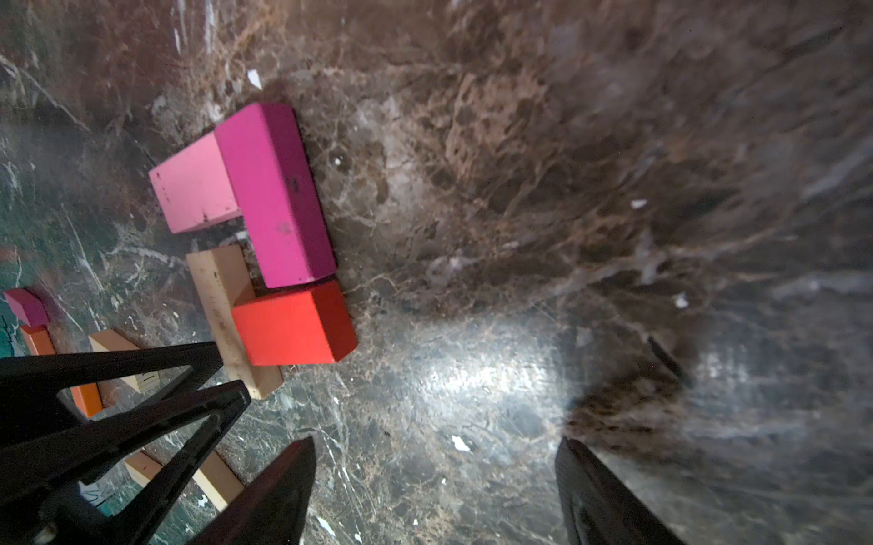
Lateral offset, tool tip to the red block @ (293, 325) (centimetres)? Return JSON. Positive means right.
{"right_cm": -5.8}
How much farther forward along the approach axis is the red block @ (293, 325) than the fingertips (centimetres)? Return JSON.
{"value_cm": 4.3}
